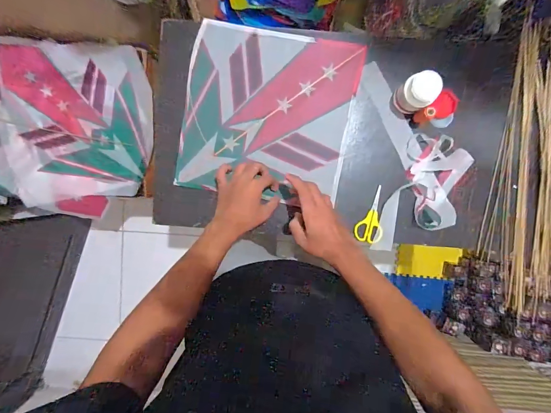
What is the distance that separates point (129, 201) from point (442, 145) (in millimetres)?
1243

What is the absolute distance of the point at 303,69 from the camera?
0.60m

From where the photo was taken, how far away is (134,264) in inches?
56.16

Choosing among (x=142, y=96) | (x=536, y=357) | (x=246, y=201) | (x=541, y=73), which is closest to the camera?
(x=246, y=201)

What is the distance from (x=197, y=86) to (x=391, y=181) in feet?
1.39

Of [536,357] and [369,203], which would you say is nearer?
[369,203]

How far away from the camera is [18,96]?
0.84 metres

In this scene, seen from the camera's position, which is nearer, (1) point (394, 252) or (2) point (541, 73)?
(2) point (541, 73)

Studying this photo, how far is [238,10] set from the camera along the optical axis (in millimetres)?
1122

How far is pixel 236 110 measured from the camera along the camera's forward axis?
0.61m

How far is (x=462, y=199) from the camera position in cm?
61.7

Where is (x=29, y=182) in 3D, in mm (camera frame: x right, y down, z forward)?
(-702, -67, 880)

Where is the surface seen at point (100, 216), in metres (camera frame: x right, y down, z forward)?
(-0.568, 0.032, 1.003)

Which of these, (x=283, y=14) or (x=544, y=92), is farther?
(x=283, y=14)

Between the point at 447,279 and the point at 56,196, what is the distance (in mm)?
1482

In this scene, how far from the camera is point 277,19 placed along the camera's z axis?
1.13 meters

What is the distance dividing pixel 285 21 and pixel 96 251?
4.086 ft

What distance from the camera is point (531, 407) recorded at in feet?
3.36

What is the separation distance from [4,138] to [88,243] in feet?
2.17

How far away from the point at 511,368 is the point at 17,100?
70.62 inches

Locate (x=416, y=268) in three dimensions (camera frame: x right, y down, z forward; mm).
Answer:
(622, 275, 1368)

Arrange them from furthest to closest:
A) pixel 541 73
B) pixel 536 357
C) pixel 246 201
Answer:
pixel 536 357, pixel 541 73, pixel 246 201

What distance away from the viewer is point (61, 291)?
134.9cm
